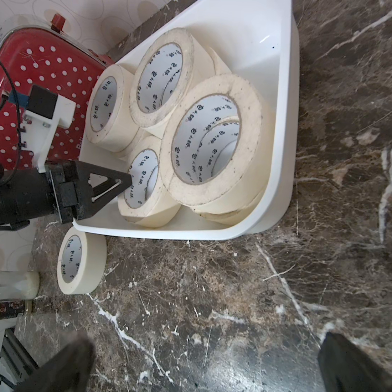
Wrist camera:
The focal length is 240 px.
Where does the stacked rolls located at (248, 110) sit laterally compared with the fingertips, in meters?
Around 0.030m to the right.
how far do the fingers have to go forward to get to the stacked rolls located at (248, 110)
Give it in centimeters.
Approximately 14.2cm.
